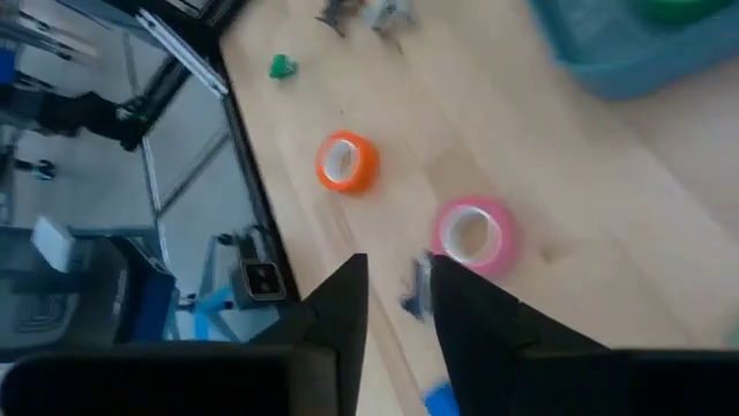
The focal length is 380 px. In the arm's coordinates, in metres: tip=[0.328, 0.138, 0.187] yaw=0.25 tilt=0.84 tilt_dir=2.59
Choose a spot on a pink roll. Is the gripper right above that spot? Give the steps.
Pink roll: pixel (472, 235)
Spot straight below the gripper: (555, 280)
Offset right in the picture ≈ -0.059 m
Offset up in the picture ≈ 0.037 m
Picture right, in the arm's axes = (cos(yaw), sin(yaw)) = (cos(0.25), sin(0.25)) = (0.969, 0.247)
Picture up, in the arm's axes = (-sin(yaw), cos(yaw)) = (-0.247, 0.969)
Move = offset right × picture right + offset up × picture up = -0.059 × (0.969, 0.247) + 0.037 × (-0.247, 0.969) = (-0.066, 0.021) m
Target = tip + move = (0.328, 0.138) + (-0.066, 0.021) = (0.262, 0.159) m
Distance to move = √((-0.066)² + 0.021²) = 0.069 m
Lined up (within 0.02 m)? 0.069 ≥ 0.02, so no
